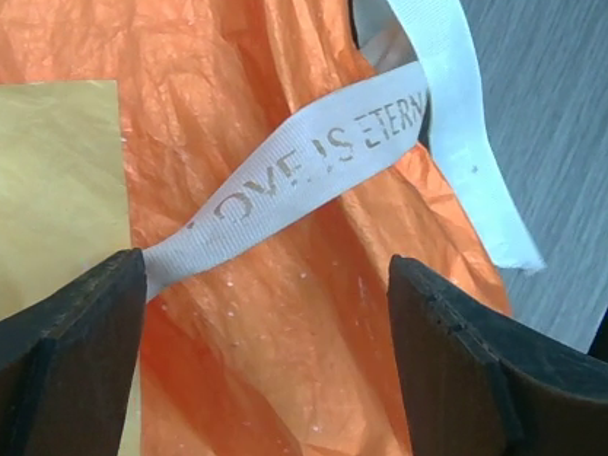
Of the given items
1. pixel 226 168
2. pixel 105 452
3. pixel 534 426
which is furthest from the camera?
pixel 226 168

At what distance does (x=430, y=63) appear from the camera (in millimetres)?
201

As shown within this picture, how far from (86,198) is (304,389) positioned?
85 millimetres

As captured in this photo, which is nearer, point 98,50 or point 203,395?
point 98,50

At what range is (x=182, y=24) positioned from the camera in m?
0.179

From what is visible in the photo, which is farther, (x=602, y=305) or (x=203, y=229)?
(x=602, y=305)

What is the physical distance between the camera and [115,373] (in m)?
0.125

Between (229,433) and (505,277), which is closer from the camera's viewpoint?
(229,433)

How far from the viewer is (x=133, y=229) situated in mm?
181

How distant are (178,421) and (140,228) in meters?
0.070

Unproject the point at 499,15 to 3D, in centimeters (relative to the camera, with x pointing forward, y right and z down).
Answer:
(24.2, 7.5, -8.2)

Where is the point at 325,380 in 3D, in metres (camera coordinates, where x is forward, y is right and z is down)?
(0.190, 0.006, 0.045)

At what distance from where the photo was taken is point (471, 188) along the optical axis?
233 mm

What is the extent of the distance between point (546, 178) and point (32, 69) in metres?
0.188

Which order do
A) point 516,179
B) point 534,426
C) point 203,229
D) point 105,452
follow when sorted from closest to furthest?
point 534,426
point 105,452
point 203,229
point 516,179

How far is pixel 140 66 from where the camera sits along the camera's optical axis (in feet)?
0.584

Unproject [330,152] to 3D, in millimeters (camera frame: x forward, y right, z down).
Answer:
(166, 7, -20)

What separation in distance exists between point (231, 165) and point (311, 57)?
3.9cm

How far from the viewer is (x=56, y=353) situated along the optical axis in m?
0.090

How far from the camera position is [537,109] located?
24.6 cm

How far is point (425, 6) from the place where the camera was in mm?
200

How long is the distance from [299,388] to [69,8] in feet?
0.424

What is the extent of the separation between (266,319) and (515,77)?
0.138 metres
